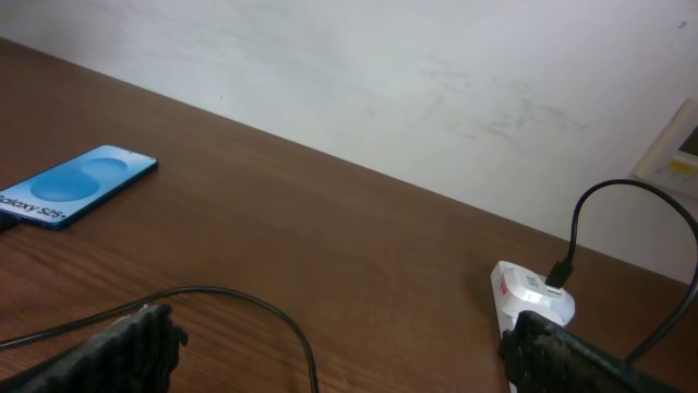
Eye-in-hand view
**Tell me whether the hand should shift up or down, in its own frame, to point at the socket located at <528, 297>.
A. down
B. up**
A. down

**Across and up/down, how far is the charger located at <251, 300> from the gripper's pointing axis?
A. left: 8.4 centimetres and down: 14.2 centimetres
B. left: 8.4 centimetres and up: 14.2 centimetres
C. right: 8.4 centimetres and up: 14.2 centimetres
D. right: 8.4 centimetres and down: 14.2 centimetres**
A. left: 8.4 centimetres and down: 14.2 centimetres

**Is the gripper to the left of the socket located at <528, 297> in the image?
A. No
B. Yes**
B. Yes

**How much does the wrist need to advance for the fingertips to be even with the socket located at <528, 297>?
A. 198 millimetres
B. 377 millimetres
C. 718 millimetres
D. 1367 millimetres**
A. 198 millimetres

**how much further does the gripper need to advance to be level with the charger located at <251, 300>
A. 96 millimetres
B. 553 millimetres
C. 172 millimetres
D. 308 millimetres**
C. 172 millimetres

